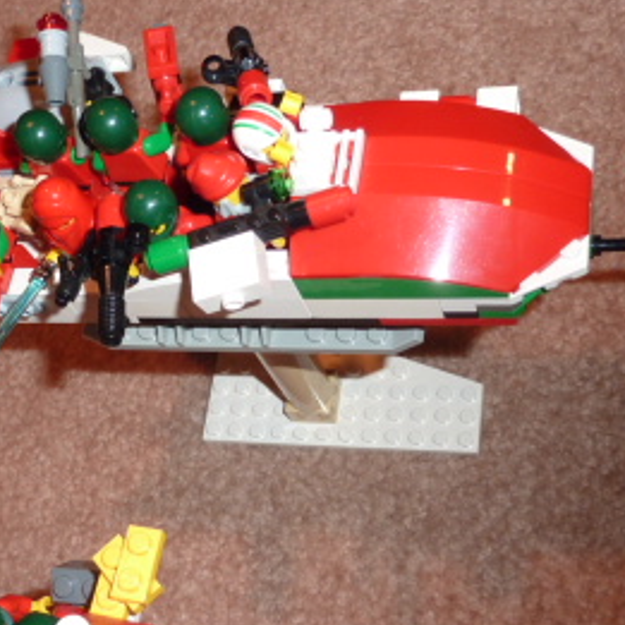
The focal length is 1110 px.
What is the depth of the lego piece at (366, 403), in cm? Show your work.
Edge pixels: (208, 397), (483, 410)
True size ≈ 9.6 cm
Apparent size = √((483 - 208)² + (410 - 397)²) = 275 px
Depth = focal length · true size / apparent size = 1110 · 9.6 / 275 = 38.7 cm
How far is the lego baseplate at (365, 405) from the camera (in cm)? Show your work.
Edge pixels: (208, 394), (482, 408)
True size ≈ 9.5 cm
Apparent size = √((482 - 208)² + (408 - 394)²) = 274 px
Depth = focal length · true size / apparent size = 1110 · 9.5 / 274 = 38.5 cm
